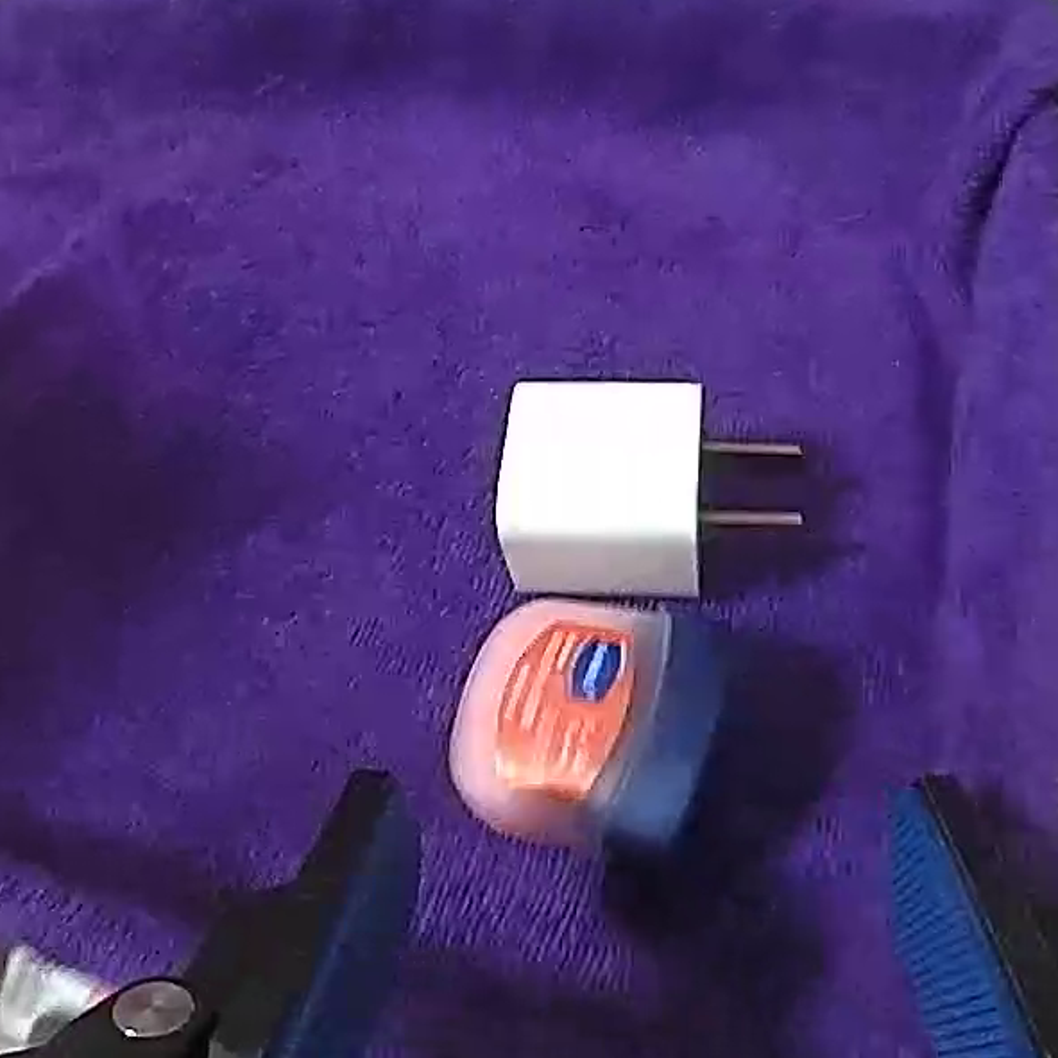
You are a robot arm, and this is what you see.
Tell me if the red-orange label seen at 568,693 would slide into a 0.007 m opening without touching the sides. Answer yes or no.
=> No
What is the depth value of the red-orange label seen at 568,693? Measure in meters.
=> 0.142 m
